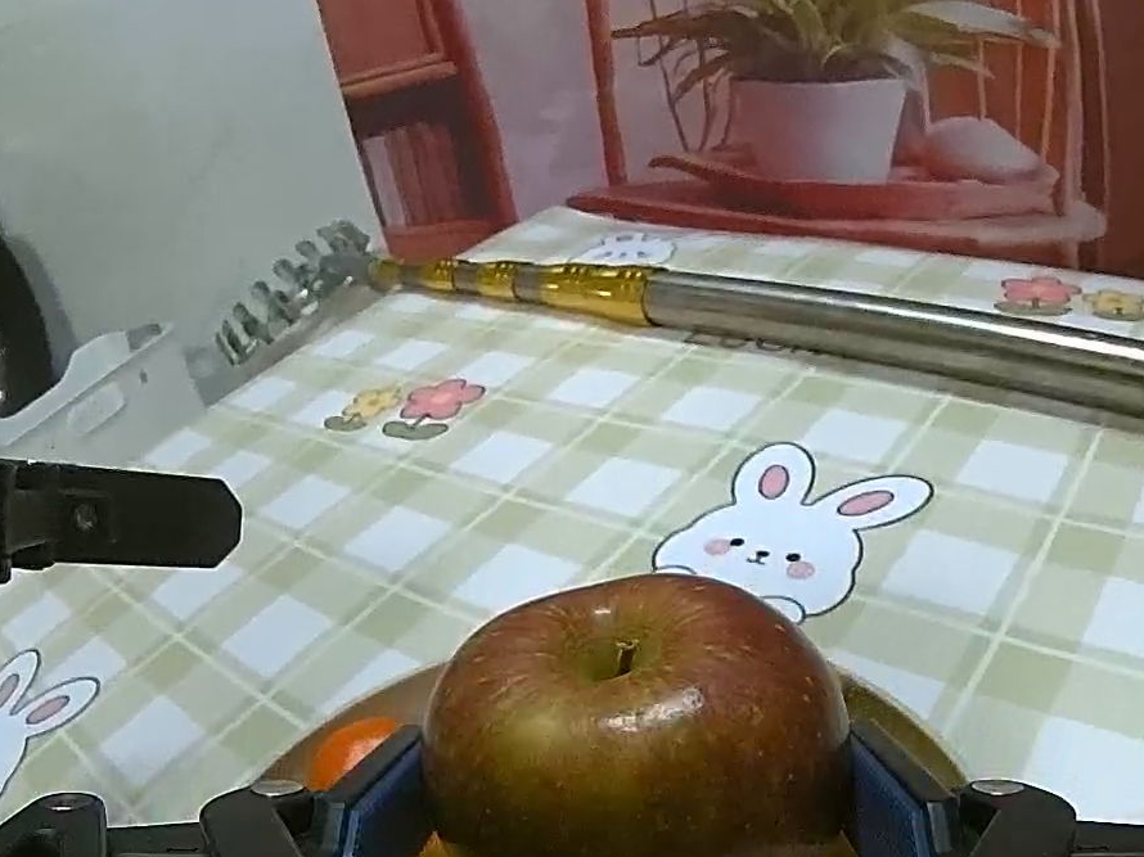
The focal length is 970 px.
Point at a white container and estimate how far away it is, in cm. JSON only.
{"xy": [121, 398], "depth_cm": 113.1}
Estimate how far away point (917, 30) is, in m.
0.605
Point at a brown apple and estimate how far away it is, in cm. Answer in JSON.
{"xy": [635, 752], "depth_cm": 10.7}
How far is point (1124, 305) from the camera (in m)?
0.421
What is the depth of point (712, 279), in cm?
45.1
